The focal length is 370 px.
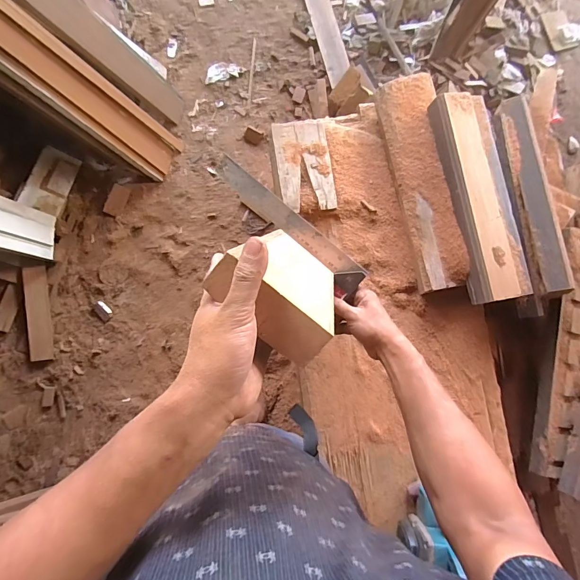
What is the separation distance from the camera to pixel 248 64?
1476 mm

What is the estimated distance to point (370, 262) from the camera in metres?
0.80

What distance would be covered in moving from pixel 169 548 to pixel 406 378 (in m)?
0.34

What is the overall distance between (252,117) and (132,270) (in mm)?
756

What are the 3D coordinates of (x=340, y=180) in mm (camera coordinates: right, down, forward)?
(113, -244, 821)

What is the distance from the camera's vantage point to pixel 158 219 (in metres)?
1.40

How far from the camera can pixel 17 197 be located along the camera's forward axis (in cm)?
129.7

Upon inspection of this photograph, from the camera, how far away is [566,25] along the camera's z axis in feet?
5.56

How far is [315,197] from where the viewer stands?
79.8 cm

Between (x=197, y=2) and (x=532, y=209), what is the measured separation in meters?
1.48

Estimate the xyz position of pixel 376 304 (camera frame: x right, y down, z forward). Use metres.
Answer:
(0.130, 0.022, 0.556)

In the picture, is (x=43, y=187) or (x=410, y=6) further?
(x=410, y=6)

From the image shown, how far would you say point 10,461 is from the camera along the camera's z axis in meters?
1.26

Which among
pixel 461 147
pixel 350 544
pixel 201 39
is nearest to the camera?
pixel 350 544

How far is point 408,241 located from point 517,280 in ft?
0.72

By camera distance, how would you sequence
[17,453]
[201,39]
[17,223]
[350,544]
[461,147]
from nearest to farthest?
[350,544], [461,147], [17,223], [17,453], [201,39]

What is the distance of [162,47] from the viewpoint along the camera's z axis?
4.740ft

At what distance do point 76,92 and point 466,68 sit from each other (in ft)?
4.66

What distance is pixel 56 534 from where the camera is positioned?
25.3 cm

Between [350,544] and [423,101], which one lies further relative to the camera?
[423,101]

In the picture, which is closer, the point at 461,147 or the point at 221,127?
the point at 461,147

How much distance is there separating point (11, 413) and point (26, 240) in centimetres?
60.7

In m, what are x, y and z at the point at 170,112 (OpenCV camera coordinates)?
(-0.451, -0.671, 1.399)
